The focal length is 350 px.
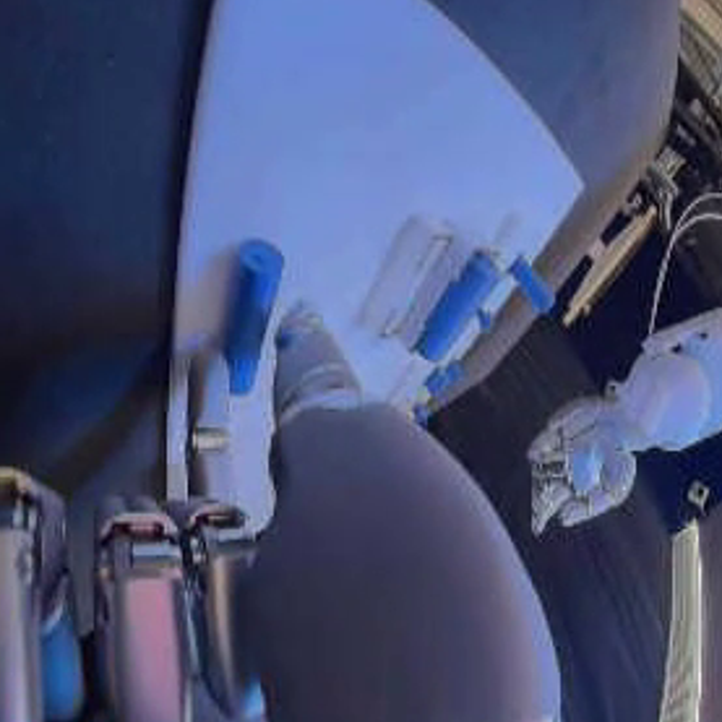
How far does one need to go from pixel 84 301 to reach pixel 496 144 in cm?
18.9

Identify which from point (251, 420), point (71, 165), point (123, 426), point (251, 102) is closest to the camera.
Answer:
point (71, 165)

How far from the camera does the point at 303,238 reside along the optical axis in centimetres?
12.4

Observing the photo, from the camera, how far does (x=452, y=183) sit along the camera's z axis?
16.9 cm

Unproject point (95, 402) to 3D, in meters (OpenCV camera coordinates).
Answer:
(-0.089, 0.008, 0.096)

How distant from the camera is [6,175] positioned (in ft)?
0.144

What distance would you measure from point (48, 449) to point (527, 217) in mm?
327

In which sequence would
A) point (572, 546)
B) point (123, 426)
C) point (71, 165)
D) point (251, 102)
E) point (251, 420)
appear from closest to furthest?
point (71, 165)
point (251, 102)
point (123, 426)
point (251, 420)
point (572, 546)

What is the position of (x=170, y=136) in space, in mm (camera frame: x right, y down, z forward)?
(-41, -45, 70)

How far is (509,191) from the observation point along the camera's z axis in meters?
0.219

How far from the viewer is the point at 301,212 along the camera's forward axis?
0.115 meters

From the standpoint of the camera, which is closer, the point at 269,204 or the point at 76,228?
the point at 76,228

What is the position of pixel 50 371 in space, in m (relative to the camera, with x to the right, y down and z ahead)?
(-0.089, -0.002, 0.076)

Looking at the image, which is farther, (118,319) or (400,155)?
(400,155)

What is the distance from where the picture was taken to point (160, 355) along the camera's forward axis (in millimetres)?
109

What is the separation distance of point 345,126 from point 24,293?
0.097m

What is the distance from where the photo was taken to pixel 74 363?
0.082 meters

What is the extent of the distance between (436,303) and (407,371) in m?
0.113

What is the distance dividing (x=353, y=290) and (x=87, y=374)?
119mm

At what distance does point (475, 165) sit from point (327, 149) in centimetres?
9.9

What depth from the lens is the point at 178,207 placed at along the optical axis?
0.083 meters

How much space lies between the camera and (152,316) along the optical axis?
0.318ft

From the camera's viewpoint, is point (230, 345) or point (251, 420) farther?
point (251, 420)
